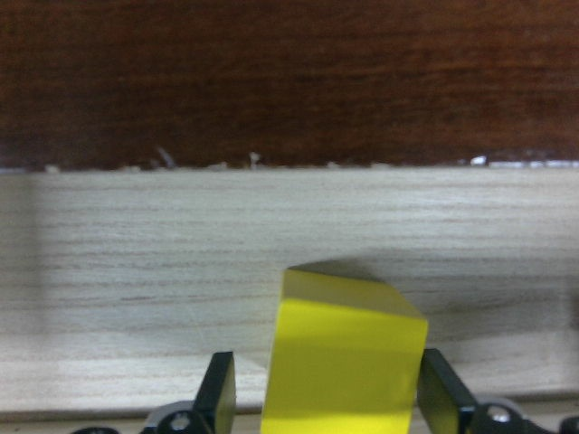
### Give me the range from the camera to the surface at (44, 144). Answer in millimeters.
The surface at (44, 144) sits about 96 mm away.

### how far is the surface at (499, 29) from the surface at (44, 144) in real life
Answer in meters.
Looks like 0.108 m.

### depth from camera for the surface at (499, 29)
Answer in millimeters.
It's roughly 97 mm from the lens.

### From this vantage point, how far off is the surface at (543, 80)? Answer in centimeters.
The surface at (543, 80) sits about 9.8 cm away.

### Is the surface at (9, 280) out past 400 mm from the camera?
nope

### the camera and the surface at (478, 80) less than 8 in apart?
yep

